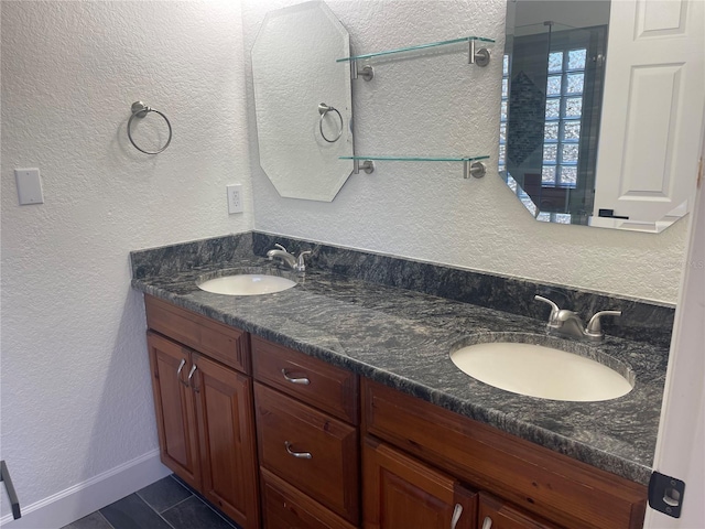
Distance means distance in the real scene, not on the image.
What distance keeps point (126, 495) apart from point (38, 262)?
99cm

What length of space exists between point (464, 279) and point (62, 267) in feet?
4.44

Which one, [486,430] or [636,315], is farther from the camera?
[636,315]

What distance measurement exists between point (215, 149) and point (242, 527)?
55.7 inches

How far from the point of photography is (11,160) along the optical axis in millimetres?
1707

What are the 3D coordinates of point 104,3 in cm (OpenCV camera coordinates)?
(-84, -88, 183)

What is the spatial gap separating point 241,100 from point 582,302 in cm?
156

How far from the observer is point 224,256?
231 centimetres

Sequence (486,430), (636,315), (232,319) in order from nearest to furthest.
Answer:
(486,430)
(636,315)
(232,319)

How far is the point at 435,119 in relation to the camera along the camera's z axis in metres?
1.66

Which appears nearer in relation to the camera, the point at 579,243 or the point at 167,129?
the point at 579,243

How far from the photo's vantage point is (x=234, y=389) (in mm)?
1695

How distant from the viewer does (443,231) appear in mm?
1718

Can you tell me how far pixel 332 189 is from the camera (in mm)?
2020

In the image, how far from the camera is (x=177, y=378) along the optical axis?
6.41ft

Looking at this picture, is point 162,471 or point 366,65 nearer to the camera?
point 366,65

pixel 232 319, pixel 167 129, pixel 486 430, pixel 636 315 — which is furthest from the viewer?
pixel 167 129

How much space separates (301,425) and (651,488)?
3.36ft

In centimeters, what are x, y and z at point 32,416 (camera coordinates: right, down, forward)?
(-110, 52, 187)

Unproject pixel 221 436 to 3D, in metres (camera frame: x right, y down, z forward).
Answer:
(-0.43, 0.57, 1.81)

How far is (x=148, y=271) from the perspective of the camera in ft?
6.82

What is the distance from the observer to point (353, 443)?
1352 millimetres

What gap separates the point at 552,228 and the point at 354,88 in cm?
84
